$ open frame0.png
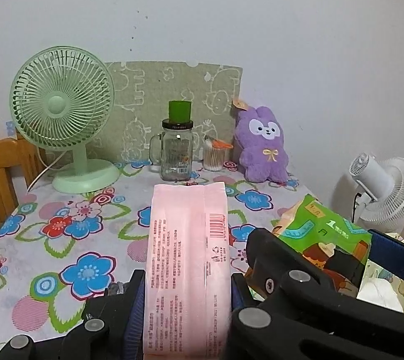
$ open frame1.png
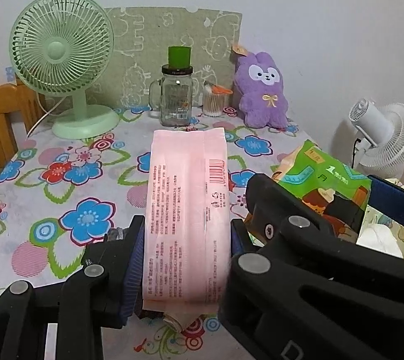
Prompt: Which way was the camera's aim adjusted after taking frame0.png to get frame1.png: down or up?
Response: down

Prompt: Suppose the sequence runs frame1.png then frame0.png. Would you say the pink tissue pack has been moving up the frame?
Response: no

